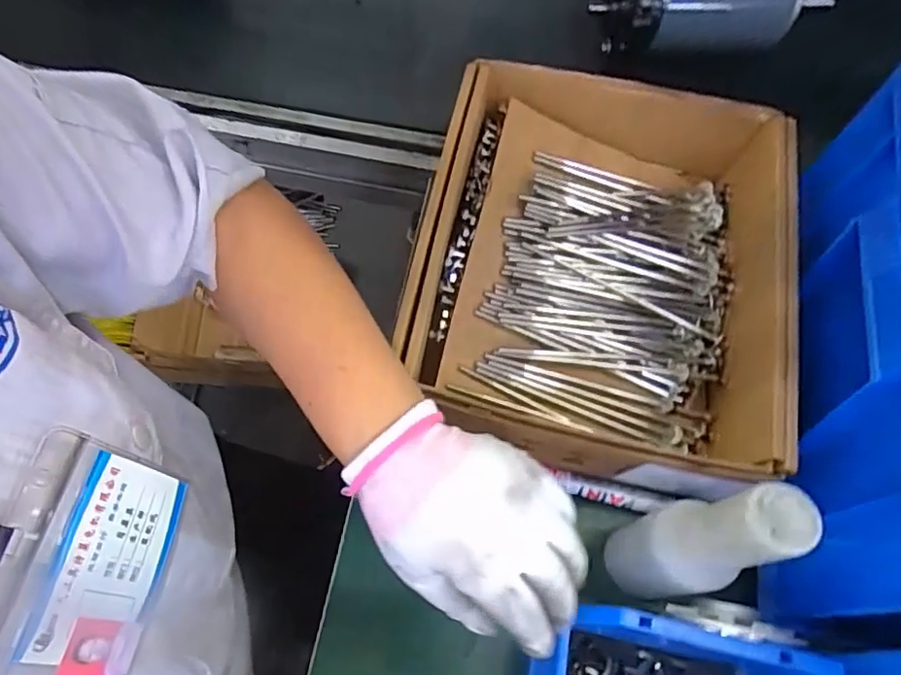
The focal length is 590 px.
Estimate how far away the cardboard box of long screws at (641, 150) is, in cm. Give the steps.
Edge pixels: (599, 76), (602, 479)
Real size ~ 30.0 cm
Size in the image = sqrt((602 - 599)**2 + (479 - 76)**2) = 403 px
Depth = focal length * real size / size in the image = 590 * 30.0 / 403 = 43.9 cm
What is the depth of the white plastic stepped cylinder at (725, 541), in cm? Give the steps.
Edge pixels: (605, 567), (822, 520)
Real size ~ 12.7 cm
Size in the image = sqrt((822 - 605)**2 + (567 - 520)**2) = 222 px
Depth = focal length * real size / size in the image = 590 * 12.7 / 222 = 33.8 cm
